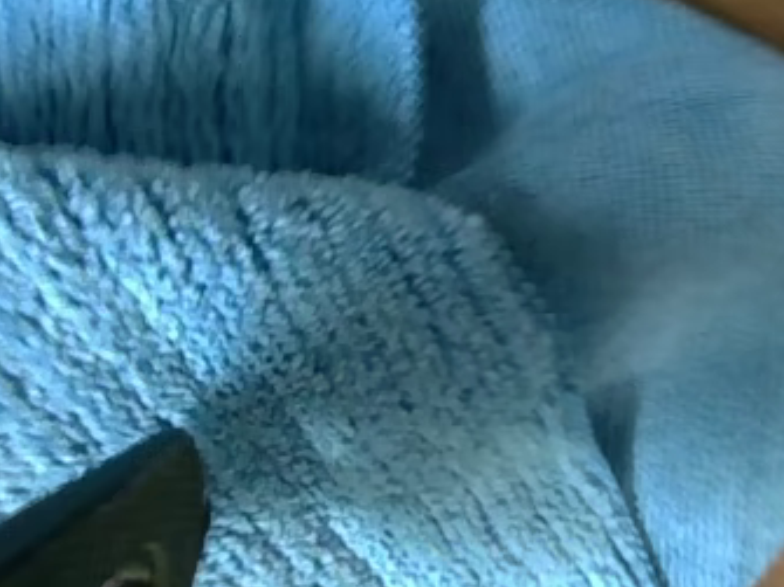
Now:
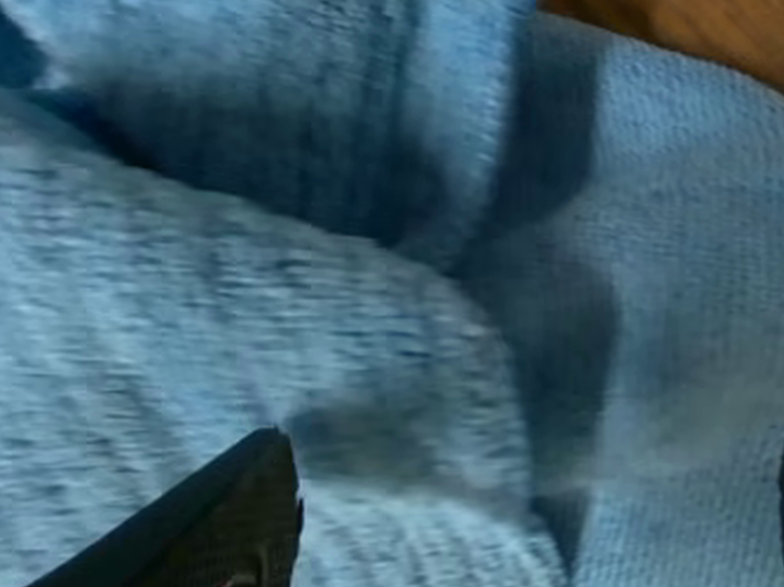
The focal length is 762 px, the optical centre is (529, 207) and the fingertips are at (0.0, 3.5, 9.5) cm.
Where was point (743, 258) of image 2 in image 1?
[670, 167]
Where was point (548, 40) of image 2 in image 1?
out of view
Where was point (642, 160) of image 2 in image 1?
[553, 88]
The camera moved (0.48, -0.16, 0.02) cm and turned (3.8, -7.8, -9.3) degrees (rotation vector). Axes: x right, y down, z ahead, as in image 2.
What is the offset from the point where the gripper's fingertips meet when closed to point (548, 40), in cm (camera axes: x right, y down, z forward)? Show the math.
Match in image 1: out of view, so can't triangulate
Estimated depth ~ 14.2 cm
Right of the camera = (x - centre x) * depth / focal length = (548 - 529) * 14.2 / 762 = 0.4 cm
Down from the camera = (y - centre y) * depth / focal length = (40 - 207) * 14.2 / 762 = -3.1 cm
Offset = (right, down, depth) - fingertips = (0.4, -3.1, 14.2) - (0.0, 3.5, 9.5) = (0.4, -6.6, 4.7) cm
Between the fingers? no
